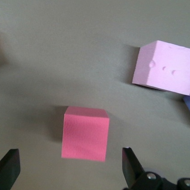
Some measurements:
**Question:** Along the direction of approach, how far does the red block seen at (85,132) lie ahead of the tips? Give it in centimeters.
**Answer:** 6.1cm.

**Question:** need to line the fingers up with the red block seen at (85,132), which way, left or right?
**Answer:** Right.

